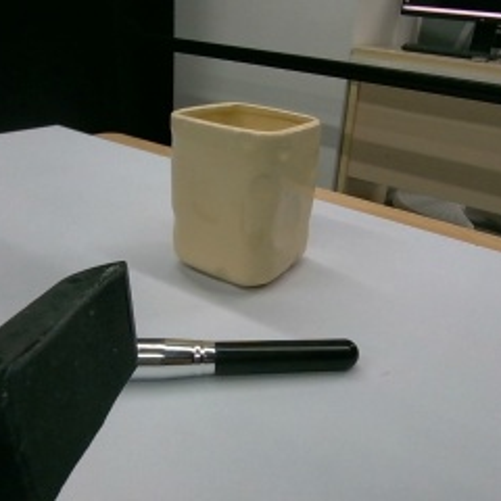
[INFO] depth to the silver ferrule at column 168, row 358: 22.8 centimeters
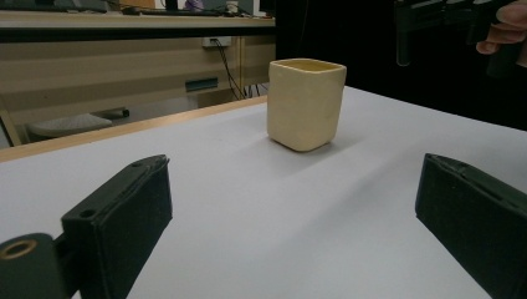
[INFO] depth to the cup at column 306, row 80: 31.8 centimeters
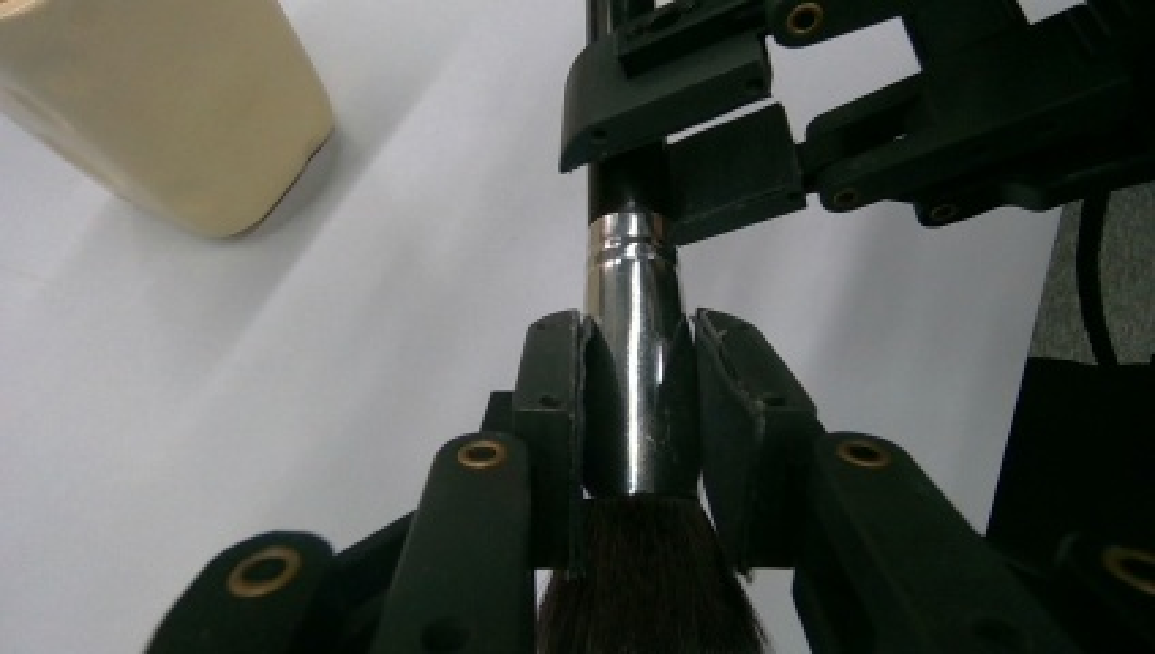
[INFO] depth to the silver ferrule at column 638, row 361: 8.5 centimeters
